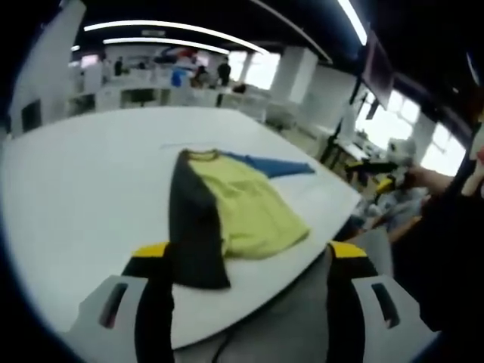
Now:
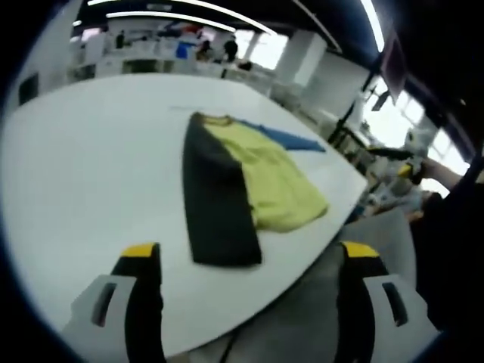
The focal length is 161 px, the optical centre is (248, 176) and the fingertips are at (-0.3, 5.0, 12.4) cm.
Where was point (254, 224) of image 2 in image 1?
[222, 256]
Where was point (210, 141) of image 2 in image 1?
[193, 179]
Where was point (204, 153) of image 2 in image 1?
[186, 192]
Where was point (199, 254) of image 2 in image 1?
[181, 277]
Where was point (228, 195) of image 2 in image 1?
[203, 231]
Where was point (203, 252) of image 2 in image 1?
[184, 276]
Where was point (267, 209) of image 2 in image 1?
[242, 239]
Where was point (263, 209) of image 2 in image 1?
[238, 240]
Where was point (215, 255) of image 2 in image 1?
[192, 280]
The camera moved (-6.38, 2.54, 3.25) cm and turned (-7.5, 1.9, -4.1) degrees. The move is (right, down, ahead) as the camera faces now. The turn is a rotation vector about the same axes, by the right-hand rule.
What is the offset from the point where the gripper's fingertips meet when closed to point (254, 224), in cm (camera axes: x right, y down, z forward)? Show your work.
Same point in image 1: (222, 256)
Lens distortion: too large to triangulate
Estimated depth ≈ 21.8 cm
Right of the camera ≈ 0.8 cm
Down from the camera ≈ 6.7 cm
From the fingertips = (right, down, depth) − fingertips = (0.8, 6.7, 21.8) − (-0.3, 5.0, 12.4) = (1.1, 1.7, 9.4) cm
Between the fingers? no
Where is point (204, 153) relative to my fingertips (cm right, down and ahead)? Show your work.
Same point in image 1: (186, 192)
Lens distortion: too large to triangulate
Estimated depth ≈ 30.7 cm
Right of the camera ≈ -8.6 cm
Down from the camera ≈ -4.4 cm
From the fingertips = (right, down, depth) − fingertips = (-8.6, -4.4, 30.7) − (-0.3, 5.0, 12.4) = (-8.3, -9.4, 18.3) cm
Between the fingers? no
